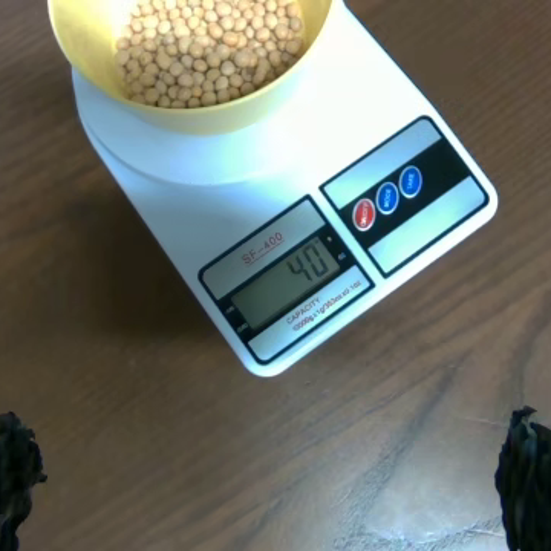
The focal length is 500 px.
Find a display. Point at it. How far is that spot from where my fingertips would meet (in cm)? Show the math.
Where the fingertips would meet: pixel (267, 452), depth ≈ 9.5 cm
Display: pixel (306, 268), depth ≈ 24.1 cm
Forward = object depth - fingertip depth = 24.1 - 9.5 = 14.6 cm
Right of the fingertips ≈ 1.8 cm
Down from the fingertips ≈ -3.8 cm
Total distance = √(forward² + right² + down²) = √(14.6² + 1.8² + (-3.8)²) = 15.2 cm
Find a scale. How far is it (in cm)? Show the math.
Position in the image: (303, 207)
Edge pixels: (157, 237), (394, 64)
Span in the image = √((394 - 157)² + (237 - 64)²) = 293 px
True span ≈ 15.0 cm
Distance from the camera = focal length · true span / span in the image = 500 · 15.0 / 293 = 25.6 cm
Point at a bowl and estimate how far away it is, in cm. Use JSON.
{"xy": [89, 22], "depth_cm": 21.3}
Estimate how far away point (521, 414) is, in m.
0.238
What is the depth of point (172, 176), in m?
0.237
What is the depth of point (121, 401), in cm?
25.0
